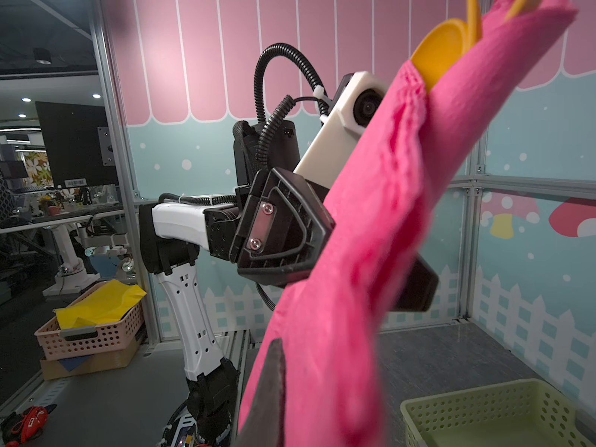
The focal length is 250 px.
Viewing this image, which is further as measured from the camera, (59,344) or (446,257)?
(446,257)

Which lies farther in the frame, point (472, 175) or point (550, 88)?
point (472, 175)

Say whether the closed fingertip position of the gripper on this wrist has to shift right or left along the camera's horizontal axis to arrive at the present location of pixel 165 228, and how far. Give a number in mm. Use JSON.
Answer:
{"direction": "left", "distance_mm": 210}

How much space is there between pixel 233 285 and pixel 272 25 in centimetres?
71.2

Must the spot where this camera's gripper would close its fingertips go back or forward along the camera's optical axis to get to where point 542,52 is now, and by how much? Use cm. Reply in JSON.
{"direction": "back", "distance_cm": 2.8}

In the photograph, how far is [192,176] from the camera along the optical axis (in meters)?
0.71

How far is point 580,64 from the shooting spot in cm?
52.5

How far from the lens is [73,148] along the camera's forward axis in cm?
71.4

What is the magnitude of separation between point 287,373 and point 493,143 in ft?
2.97

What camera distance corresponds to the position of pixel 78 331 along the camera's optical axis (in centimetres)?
62.6

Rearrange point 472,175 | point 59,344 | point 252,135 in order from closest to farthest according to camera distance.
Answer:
point 252,135 < point 59,344 < point 472,175

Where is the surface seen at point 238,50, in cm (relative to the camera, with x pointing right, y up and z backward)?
(-16.3, 44.5, -66.3)

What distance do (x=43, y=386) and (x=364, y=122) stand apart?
0.96 m

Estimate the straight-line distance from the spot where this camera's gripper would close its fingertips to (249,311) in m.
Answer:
0.77

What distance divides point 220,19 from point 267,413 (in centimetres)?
82.8

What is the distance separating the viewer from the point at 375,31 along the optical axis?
691mm

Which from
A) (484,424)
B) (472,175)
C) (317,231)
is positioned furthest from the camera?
(472,175)

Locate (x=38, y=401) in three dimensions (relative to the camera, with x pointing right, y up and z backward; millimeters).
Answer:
(-629, -405, -597)

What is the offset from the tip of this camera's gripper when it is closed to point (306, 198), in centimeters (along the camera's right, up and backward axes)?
(0.8, 5.8, -2.6)

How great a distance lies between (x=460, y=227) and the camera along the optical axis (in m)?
0.83

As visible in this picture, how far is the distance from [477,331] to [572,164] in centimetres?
47.3

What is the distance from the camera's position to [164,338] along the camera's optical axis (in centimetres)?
79.5

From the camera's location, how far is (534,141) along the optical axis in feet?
2.05

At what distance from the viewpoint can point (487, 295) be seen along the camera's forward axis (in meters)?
0.80

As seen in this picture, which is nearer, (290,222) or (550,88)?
(290,222)

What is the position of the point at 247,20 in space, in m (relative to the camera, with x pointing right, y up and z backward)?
(-0.136, 0.514, -0.651)

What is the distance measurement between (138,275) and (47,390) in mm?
319
